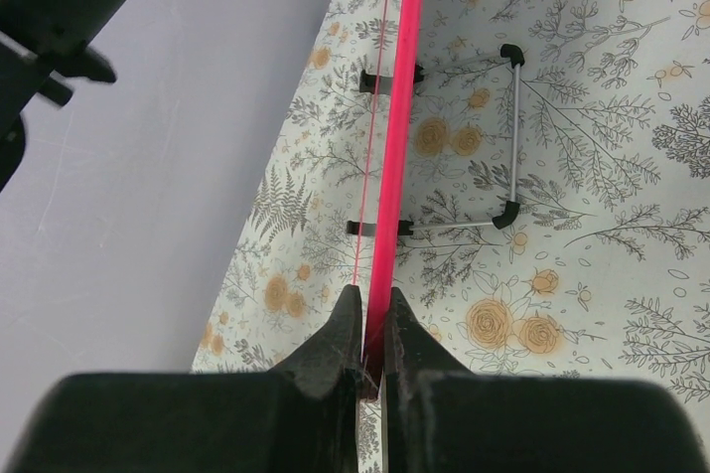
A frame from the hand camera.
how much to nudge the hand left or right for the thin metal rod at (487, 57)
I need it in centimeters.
right by 10.0

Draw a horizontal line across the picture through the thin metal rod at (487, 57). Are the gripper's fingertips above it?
no

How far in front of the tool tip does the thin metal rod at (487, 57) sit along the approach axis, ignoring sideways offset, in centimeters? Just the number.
29.1

